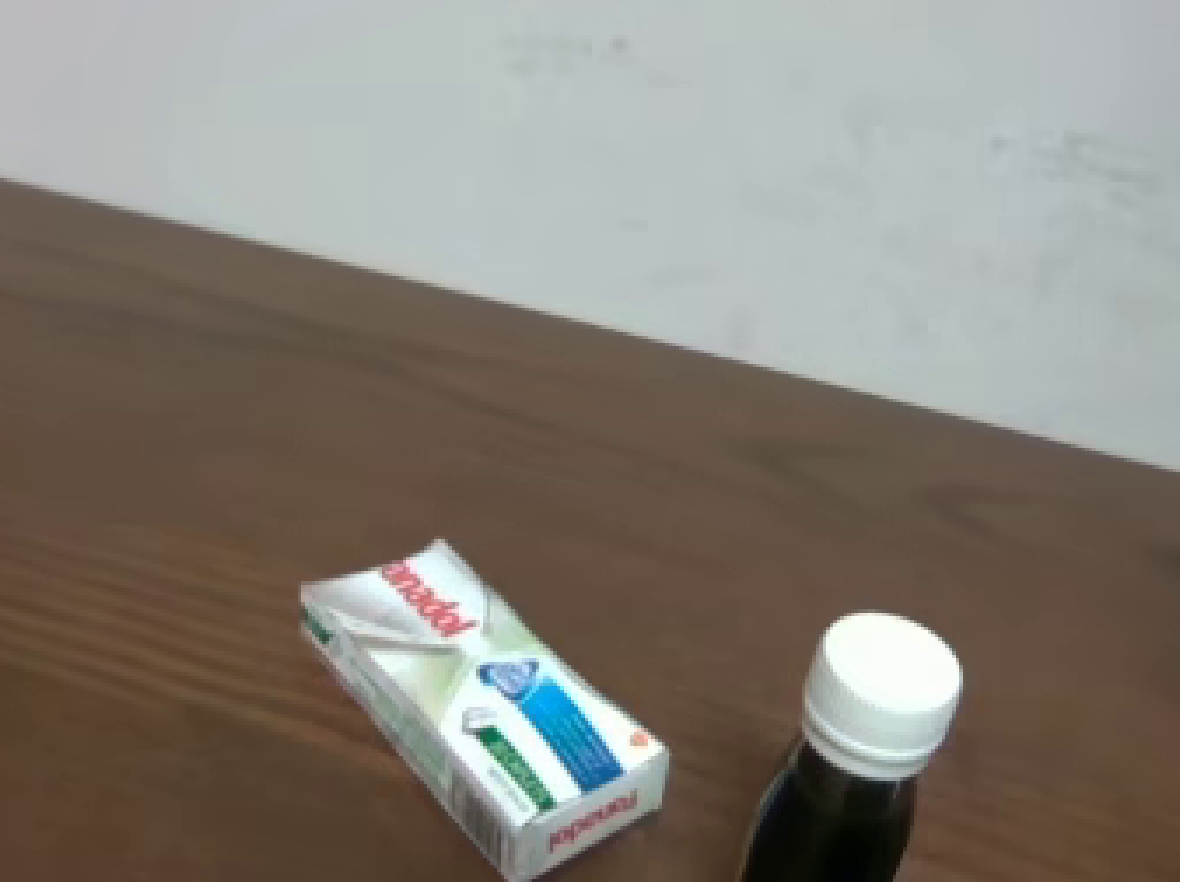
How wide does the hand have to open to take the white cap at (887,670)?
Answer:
About 2.8 centimeters.
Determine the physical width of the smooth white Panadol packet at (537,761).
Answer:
About 4.9 centimeters.
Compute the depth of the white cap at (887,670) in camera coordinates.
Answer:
About 22.2 centimeters.
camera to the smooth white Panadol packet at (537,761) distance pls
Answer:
About 29.5 centimeters.
